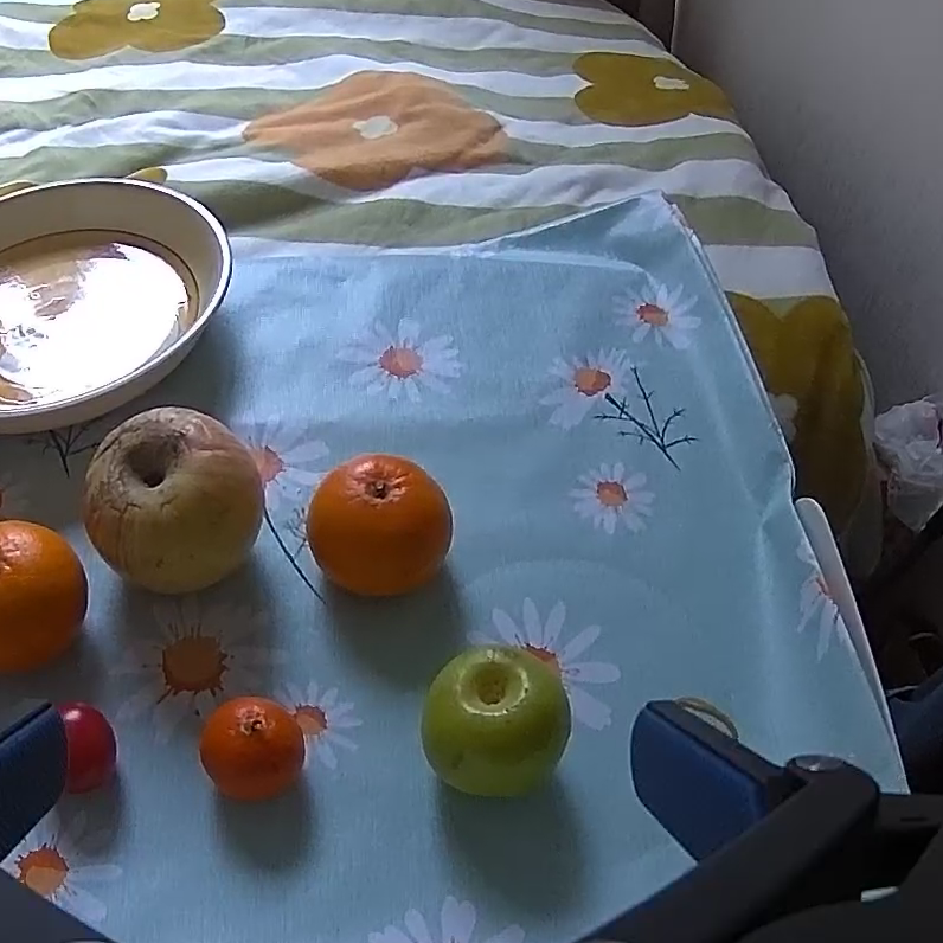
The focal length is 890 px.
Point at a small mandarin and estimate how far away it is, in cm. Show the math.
Location: (252, 746)
Edges: (199, 749), (306, 749)
Size in the image = 306 - 199 = 107 px
True size ≈ 3.7 cm
Distance from the camera = focal length × true size / size in the image = 890 × 3.7 / 107 = 30.8 cm
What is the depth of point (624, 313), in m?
0.47
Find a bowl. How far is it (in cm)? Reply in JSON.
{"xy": [49, 205], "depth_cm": 49.6}
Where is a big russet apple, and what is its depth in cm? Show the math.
Location: (173, 498)
Edges: (172, 406), (172, 595)
Size in the image = 595 - 406 = 189 px
True size ≈ 7.3 cm
Distance from the camera = focal length × true size / size in the image = 890 × 7.3 / 189 = 34.4 cm
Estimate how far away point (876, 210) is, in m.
0.89
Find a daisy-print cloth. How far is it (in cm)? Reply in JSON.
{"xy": [570, 329], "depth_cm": 46.2}
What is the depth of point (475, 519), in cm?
38.5
